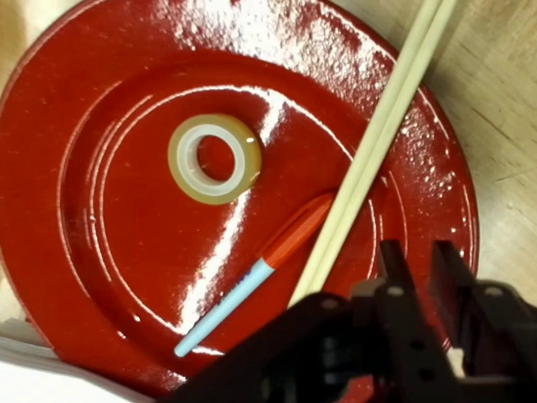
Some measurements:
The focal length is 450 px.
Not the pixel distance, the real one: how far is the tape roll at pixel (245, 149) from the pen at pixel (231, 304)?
9.0 cm
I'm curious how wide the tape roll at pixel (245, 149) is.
4.7 cm
